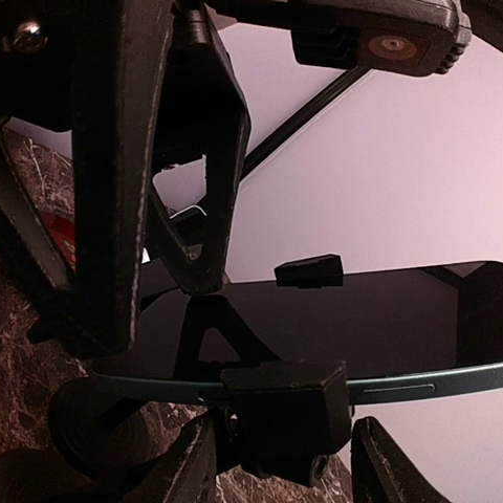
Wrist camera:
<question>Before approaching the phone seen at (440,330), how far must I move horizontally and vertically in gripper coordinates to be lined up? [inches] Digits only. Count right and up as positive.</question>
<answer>(1.7, 1.2)</answer>
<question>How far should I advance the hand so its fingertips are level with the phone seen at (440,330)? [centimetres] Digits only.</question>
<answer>1.0</answer>
